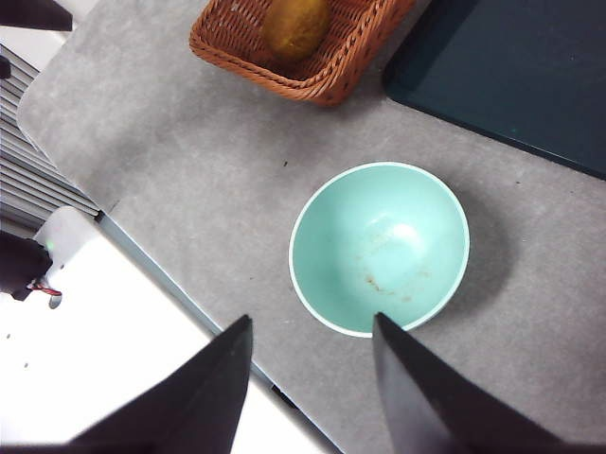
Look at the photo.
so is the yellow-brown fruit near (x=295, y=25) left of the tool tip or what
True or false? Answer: true
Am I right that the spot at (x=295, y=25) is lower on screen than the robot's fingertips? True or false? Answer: False.
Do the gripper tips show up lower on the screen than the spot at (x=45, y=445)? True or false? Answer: False.
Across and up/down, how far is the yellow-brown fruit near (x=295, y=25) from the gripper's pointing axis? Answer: The gripper should go 1.3 cm left and 10.1 cm up.
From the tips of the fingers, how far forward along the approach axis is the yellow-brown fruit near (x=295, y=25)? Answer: I'd say 32.1 cm.
